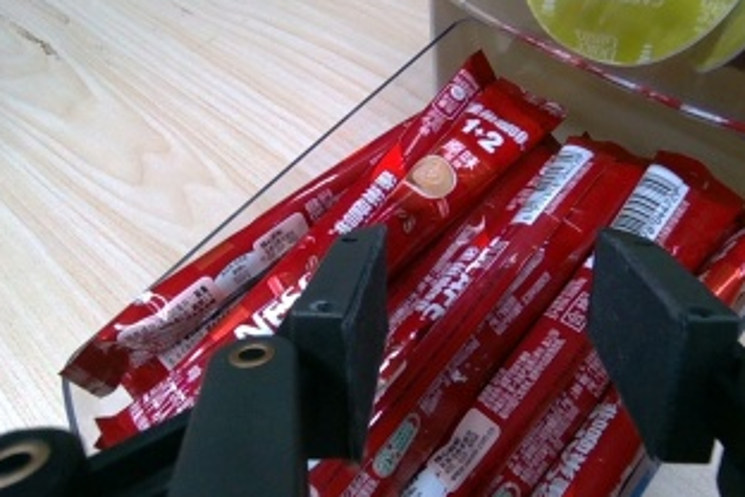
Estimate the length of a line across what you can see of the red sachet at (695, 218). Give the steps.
Real size ≈ 2.4 cm
Edges: (640, 184), (725, 237)
Size in the image = √((725 − 640)² + (237 − 184)²) = 100 px
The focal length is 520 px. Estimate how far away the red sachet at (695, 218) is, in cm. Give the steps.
Depth = focal length × real size ÷ size in the image = 520 × 2.4 ÷ 100 = 12.5 cm
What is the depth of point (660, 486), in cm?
16.3
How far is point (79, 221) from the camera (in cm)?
23.8
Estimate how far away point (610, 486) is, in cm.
10.0
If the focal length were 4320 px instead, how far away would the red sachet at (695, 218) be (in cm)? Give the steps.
Depth = focal length × real size ÷ size in the image = 4320 × 2.4 ÷ 100 = 103.7 cm
